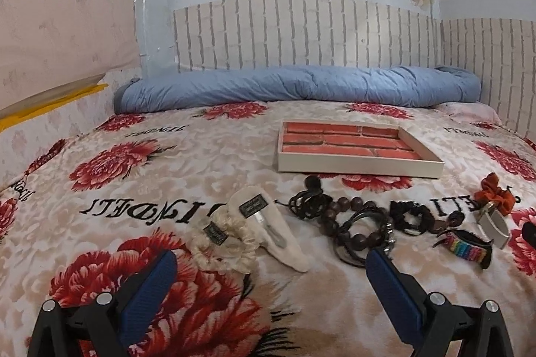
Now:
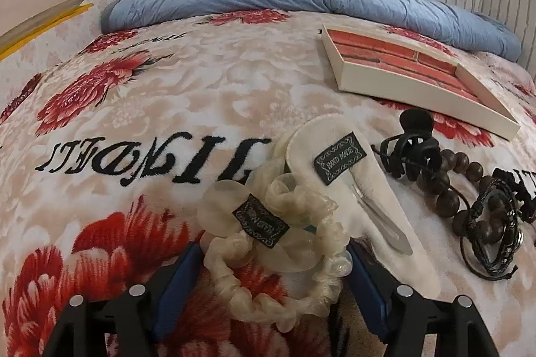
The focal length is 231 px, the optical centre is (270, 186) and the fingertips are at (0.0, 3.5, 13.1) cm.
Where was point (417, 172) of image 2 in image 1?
[309, 213]
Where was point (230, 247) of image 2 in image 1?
[200, 242]
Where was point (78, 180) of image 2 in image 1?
[117, 220]
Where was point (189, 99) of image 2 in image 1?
[186, 180]
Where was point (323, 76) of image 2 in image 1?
[272, 162]
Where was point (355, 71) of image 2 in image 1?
[289, 158]
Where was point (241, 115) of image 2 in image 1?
[215, 190]
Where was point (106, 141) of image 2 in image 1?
[135, 201]
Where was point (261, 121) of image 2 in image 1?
[226, 193]
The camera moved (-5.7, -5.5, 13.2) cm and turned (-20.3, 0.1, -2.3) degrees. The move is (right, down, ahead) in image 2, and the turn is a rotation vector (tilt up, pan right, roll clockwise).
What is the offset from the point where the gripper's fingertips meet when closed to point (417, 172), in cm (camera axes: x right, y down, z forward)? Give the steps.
In image 1: (309, 213)
Lens distortion: too large to triangulate
Depth by eye ≈ 14.1 cm
Right of the camera ≈ 10.6 cm
Down from the camera ≈ -1.0 cm
Offset = (right, down, depth) − fingertips = (10.6, -1.0, 14.1) − (0.0, 3.5, 13.1) = (10.6, -4.5, 1.0) cm
Would closing now pinch that exact spot? no
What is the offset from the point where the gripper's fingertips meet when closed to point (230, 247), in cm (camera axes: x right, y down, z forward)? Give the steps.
In image 1: (200, 242)
Lens distortion: small
With the camera's turn undone = (200, 242) rotated by (20.3, -0.1, 2.3) degrees = (200, 156)
Parallax in y = 156 − 247 = -91 px
Pixels from centre = 156 − 186 = -30 px
Depth = (focal length × move down − pixels from centre × move ahead) ÷ parallax = (231 × (-5.5) − (-30) × 13.2) ÷ (-91) = (-1270.5 − (-396)) ÷ (-91) = -874.5 ÷ (-91) = 9.6 cm
Right of the camera ≈ -1.7 cm
Down from the camera ≈ 2.7 cm
Offset = (right, down, depth) − fingertips = (-1.7, 2.7, 9.6) − (0.0, 3.5, 13.1) = (-1.7, -0.8, -3.5) cm
Would closing now pinch that exact spot? maybe
